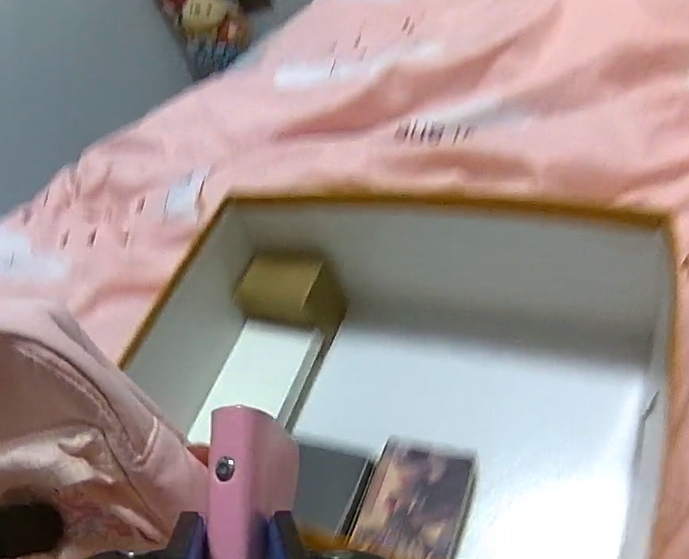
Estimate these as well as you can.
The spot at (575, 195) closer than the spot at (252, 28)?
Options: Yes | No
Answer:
Yes
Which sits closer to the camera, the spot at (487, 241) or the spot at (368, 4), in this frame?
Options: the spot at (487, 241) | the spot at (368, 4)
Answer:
the spot at (487, 241)
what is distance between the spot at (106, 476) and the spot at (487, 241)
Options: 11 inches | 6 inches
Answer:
11 inches
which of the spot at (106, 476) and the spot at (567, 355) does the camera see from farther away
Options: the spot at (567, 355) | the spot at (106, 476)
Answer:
the spot at (567, 355)
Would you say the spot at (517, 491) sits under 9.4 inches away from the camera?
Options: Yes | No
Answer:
No
